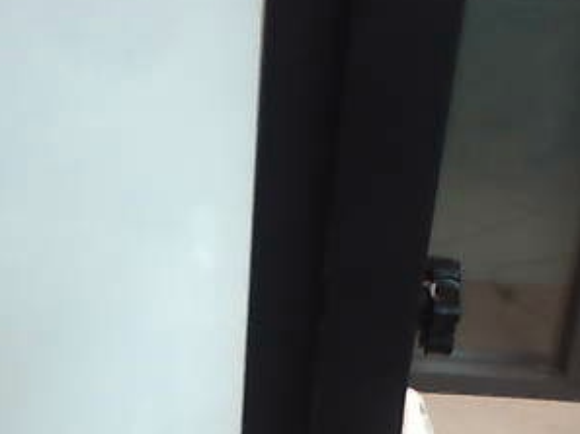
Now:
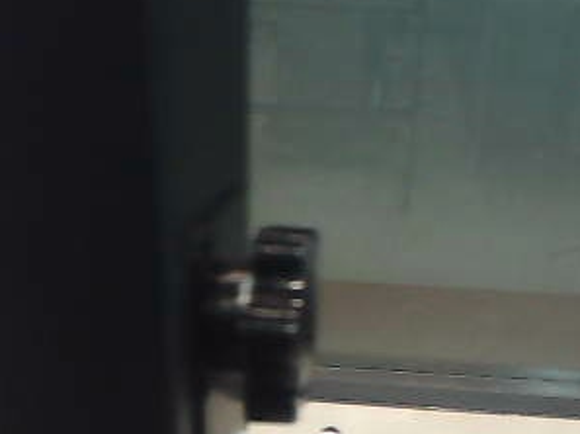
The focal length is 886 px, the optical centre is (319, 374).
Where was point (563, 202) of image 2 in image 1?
[459, 195]
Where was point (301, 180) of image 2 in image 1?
hidden
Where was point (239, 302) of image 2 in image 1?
[431, 296]
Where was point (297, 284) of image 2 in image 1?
[457, 288]
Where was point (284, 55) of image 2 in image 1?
hidden
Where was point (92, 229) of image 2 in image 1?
[393, 266]
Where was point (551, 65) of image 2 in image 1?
hidden
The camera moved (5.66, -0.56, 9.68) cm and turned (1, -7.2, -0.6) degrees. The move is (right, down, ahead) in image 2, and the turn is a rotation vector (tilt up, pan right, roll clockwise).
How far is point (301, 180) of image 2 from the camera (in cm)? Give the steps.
Match in image 1: hidden, so can't triangulate
Estimated depth: about 171.5 cm
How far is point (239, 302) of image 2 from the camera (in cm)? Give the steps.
Match in image 1: (431, 296)
Lens distortion: small
Without the rotation = (431, 296) rotated by (-1, 7.2, 0.6) degrees = (547, 312)
Shift in x = 547 - 239 = 308 px
Pixels from centre = 547 - 319 = 228 px
Depth = (focal length * move right - pixels from centre * move ahead) / shift = (886 * 5.66 - 228 * 9.68) / 308 = (5014.76 - 2207.04) / 308 = 2807.72 / 308 = 9.1 cm
